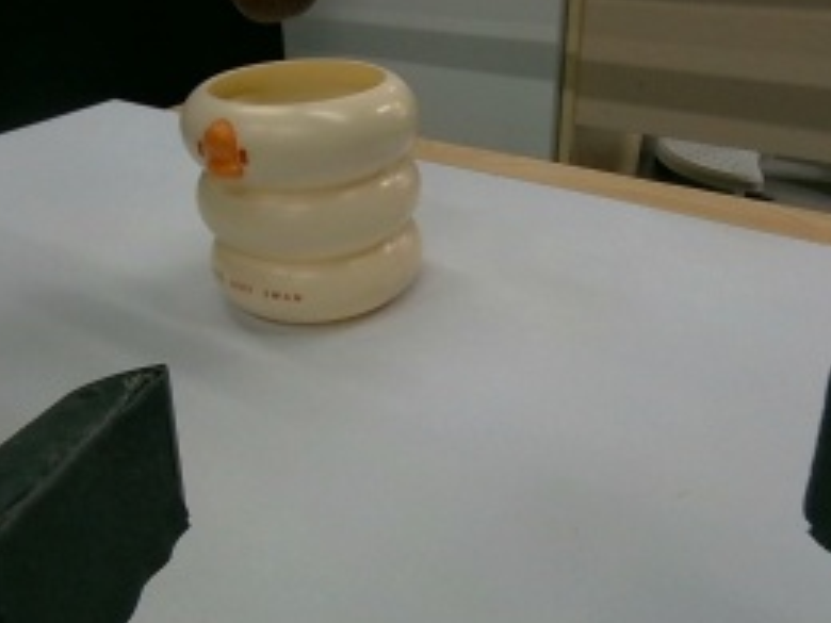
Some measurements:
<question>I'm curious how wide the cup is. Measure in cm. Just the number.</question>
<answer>9.4</answer>
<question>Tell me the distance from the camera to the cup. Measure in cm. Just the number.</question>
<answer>28.5</answer>
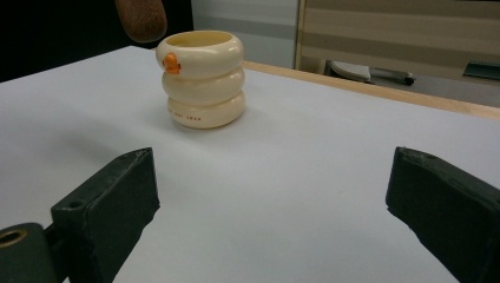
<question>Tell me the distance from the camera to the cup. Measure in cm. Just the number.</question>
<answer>28.5</answer>
